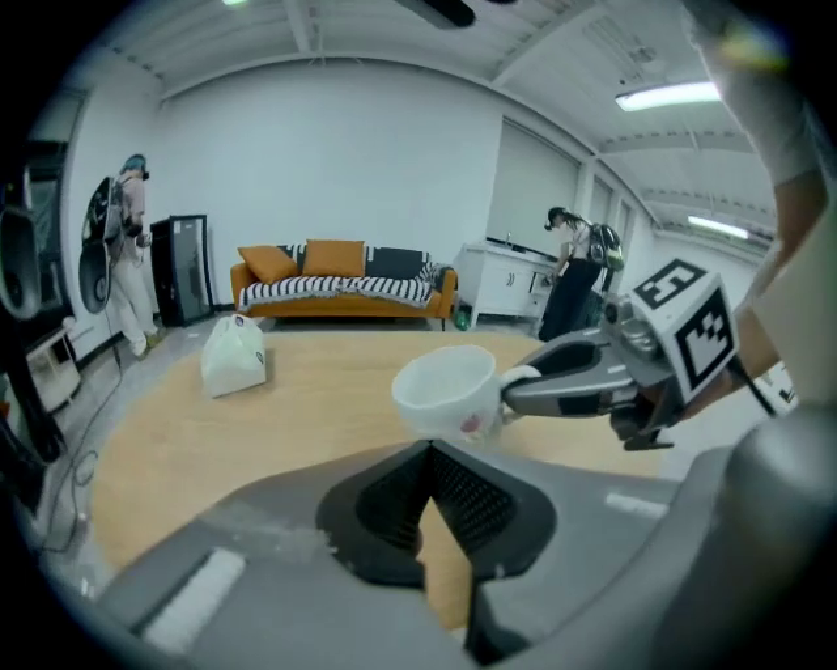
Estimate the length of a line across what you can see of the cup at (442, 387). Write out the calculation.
Actual span ≈ 12.6 cm
Endpoints: (401, 371), (516, 418)
Apparent span = sqrt((516 - 401)^2 + (418 - 371)^2) = 124 px
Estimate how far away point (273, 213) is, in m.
1.388
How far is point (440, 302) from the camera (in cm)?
151.5
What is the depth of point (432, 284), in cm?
158.7
